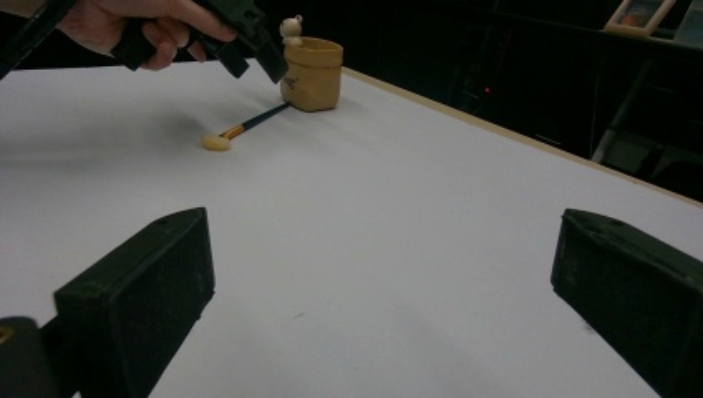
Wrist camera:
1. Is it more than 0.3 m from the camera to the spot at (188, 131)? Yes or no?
yes
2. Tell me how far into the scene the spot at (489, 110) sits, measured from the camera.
approximately 1.915 m
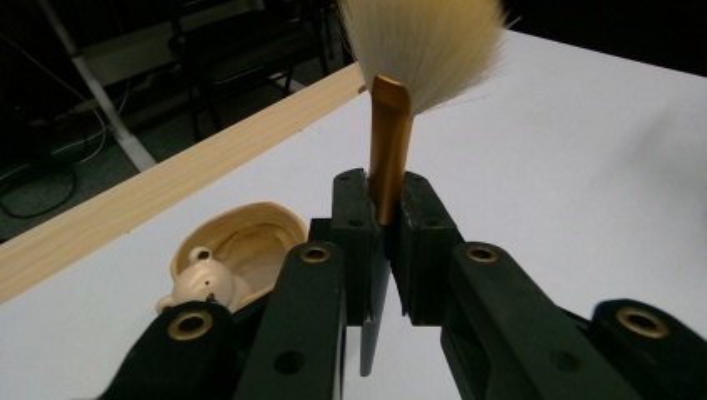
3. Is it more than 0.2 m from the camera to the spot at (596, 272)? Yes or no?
yes
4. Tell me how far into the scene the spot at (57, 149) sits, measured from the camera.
approximately 1.459 m
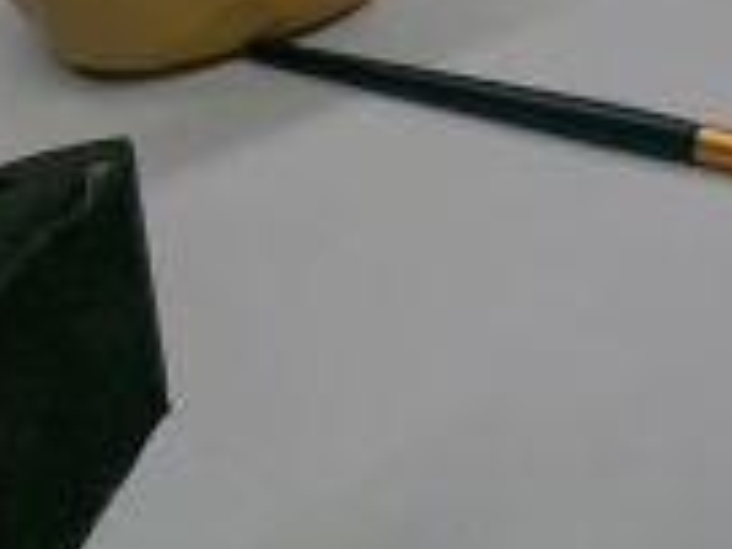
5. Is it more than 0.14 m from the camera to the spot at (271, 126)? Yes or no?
yes
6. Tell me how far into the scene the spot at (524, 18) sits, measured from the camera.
approximately 0.267 m
